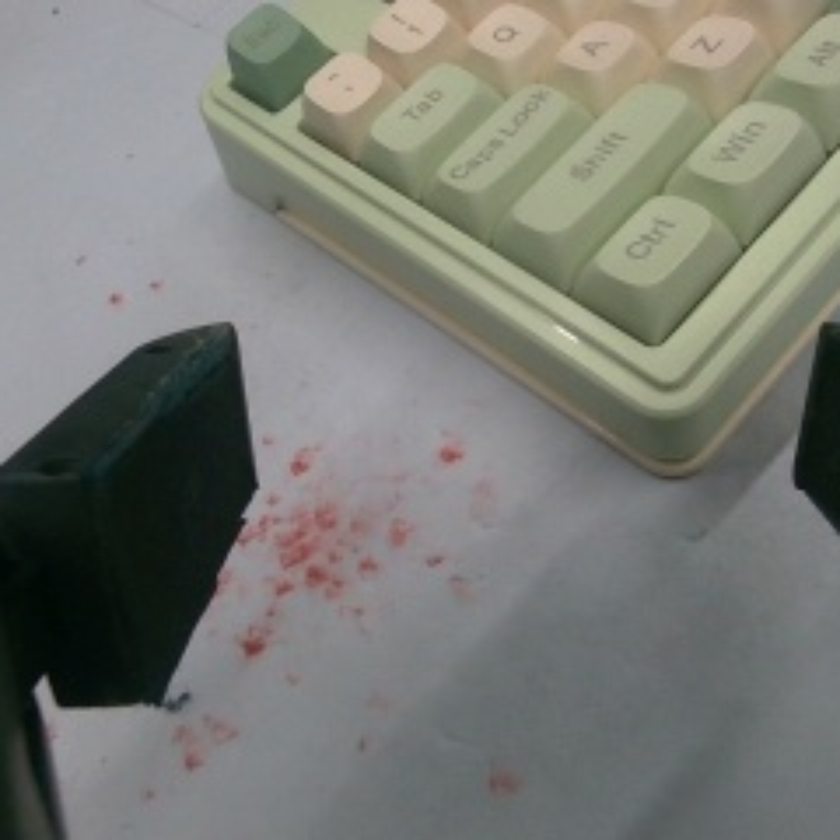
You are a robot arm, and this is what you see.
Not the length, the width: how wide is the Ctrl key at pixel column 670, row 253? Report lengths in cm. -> 2.2
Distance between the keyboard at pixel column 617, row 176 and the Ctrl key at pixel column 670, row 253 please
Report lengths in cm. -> 1.9
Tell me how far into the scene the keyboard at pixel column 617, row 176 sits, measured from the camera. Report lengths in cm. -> 12.6
